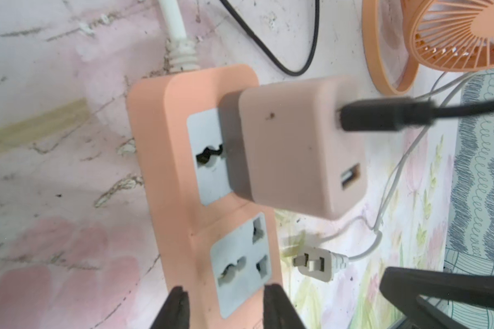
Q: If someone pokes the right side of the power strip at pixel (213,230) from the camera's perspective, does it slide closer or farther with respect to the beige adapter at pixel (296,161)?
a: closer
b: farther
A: b
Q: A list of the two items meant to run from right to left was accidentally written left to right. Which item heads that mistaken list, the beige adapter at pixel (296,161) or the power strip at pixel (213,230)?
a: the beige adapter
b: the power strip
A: b
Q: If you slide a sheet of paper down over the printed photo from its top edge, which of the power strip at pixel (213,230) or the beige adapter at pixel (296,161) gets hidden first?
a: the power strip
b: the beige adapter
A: b
